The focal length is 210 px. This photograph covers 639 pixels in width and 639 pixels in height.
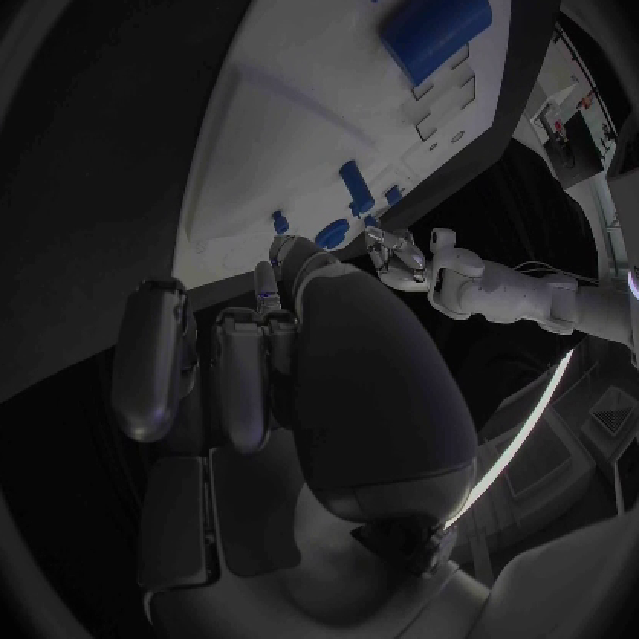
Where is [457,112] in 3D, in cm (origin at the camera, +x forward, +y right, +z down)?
(13.2, 13.6, -15.6)

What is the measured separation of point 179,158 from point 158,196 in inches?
1.10

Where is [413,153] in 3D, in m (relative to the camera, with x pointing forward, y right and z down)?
(0.219, 0.124, -0.171)

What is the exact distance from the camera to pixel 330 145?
0.419ft

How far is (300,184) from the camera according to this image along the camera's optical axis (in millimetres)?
151

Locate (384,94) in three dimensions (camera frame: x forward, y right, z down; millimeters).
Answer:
(115, 51, -135)

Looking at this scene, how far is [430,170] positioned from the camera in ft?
0.959

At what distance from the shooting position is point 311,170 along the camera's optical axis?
0.465 ft

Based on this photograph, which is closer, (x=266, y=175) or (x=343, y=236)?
(x=266, y=175)

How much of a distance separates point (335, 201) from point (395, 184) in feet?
0.426

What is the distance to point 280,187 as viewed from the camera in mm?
140

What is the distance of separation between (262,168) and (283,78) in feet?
0.153

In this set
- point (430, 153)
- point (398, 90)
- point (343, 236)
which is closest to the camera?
point (398, 90)

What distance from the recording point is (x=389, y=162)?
0.216 m

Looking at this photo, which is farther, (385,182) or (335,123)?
(385,182)

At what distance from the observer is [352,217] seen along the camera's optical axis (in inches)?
12.81

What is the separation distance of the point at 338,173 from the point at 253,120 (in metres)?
0.105

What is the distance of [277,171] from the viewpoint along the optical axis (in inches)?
4.86

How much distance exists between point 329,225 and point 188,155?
9.27 inches

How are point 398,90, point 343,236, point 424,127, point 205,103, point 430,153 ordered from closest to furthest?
1. point 205,103
2. point 398,90
3. point 424,127
4. point 430,153
5. point 343,236

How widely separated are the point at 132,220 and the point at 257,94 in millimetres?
107

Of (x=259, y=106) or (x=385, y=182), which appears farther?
(x=385, y=182)

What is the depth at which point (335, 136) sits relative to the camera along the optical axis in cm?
12.1
